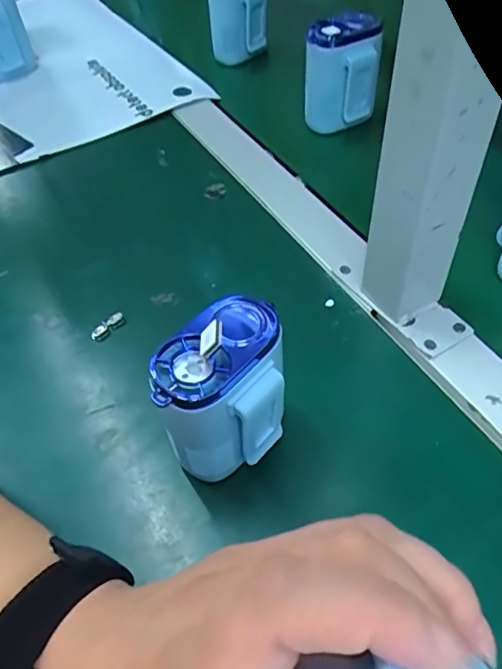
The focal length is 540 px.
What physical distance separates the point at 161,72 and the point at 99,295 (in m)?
0.421

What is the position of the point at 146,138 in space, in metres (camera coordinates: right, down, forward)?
(-0.096, -0.178, 0.511)

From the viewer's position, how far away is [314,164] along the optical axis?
536mm

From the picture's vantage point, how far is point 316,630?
10.3 cm

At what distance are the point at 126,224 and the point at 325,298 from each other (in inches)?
6.70

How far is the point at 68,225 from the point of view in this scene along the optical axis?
1.405 ft

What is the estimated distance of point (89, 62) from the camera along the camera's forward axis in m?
0.594

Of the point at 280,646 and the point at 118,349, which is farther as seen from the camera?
the point at 118,349

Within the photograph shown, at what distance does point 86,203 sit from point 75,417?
7.74 inches

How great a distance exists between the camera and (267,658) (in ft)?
0.342

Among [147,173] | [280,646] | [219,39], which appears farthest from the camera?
[219,39]

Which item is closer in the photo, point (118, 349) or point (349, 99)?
point (118, 349)

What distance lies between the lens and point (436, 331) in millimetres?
339

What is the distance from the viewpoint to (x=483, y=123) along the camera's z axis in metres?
0.260

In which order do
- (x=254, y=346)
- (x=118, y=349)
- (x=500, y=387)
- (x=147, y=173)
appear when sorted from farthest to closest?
(x=147, y=173) > (x=118, y=349) > (x=500, y=387) > (x=254, y=346)

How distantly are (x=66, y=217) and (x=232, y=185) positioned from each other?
135 millimetres

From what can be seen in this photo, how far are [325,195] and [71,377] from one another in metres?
0.338

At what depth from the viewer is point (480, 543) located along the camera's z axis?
25.5 cm

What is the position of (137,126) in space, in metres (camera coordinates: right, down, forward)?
(-0.109, -0.198, 0.535)

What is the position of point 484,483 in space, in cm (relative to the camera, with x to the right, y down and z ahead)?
(12.4, 7.9, 27.5)

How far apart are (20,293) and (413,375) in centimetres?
27.4

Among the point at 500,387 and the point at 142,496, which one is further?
the point at 500,387

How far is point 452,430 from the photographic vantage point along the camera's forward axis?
11.68 inches
